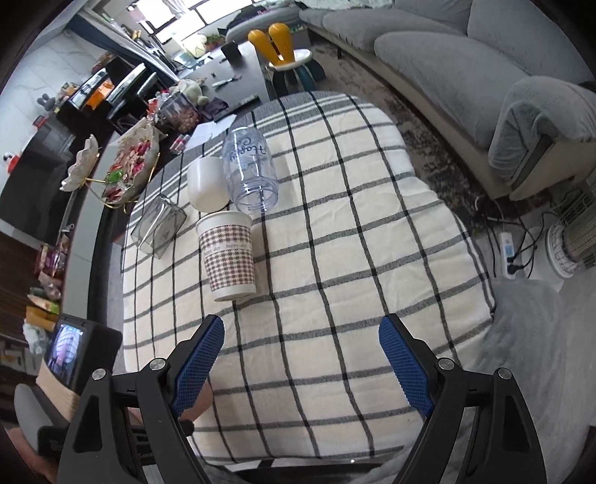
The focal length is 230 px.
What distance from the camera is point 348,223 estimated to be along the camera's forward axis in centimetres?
26.2

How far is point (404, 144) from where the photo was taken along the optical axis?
0.274 meters

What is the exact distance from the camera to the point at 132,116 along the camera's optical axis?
1.593 metres

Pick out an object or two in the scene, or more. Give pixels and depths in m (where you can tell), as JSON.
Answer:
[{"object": "clear container", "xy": [160, 227]}, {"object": "checked cloth", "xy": [335, 298], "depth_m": 0.242}, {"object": "clear plastic bottle", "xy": [251, 171]}, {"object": "white cup", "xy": [207, 184], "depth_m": 0.287}, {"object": "houndstooth paper cup", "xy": [228, 256], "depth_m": 0.237}]

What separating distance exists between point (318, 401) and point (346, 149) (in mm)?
321

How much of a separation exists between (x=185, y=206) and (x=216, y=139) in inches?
6.12

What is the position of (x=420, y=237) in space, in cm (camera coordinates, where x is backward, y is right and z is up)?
(-23.1, 13.2, 2.1)

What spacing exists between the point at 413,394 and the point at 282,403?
19.7 centimetres

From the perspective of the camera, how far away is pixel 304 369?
0.226 m

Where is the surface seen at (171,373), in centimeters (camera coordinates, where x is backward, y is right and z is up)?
(-6.9, -4.9, -4.4)

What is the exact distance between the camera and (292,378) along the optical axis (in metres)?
0.226

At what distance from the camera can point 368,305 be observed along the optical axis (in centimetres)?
22.8

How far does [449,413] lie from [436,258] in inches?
8.02

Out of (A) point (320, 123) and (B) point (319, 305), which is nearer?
(B) point (319, 305)

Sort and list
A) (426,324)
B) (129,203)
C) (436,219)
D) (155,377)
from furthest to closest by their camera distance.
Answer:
(129,203) > (436,219) > (426,324) > (155,377)

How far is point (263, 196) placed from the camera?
0.900 ft

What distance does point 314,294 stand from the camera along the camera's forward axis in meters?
0.250

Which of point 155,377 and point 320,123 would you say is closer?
point 155,377
